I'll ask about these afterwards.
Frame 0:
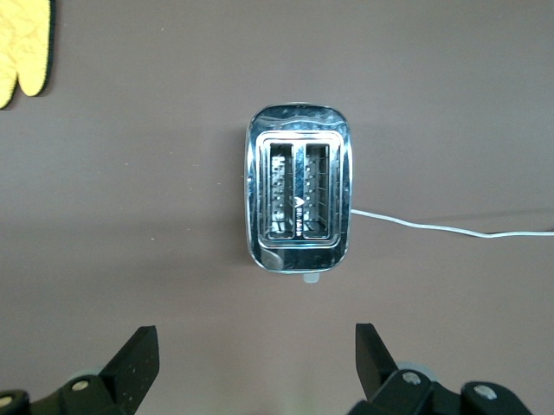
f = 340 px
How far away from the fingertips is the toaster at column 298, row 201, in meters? 0.334 meters
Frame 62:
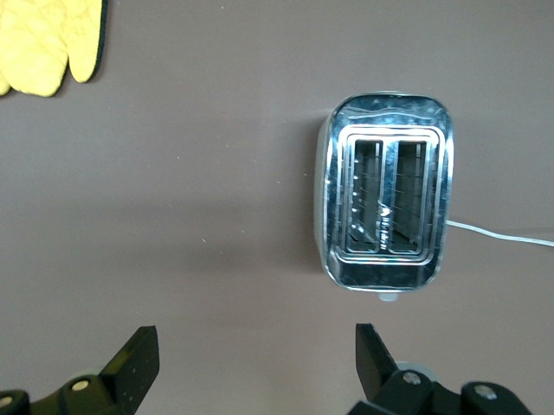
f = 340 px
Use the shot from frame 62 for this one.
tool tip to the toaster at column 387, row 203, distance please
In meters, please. 0.291 meters
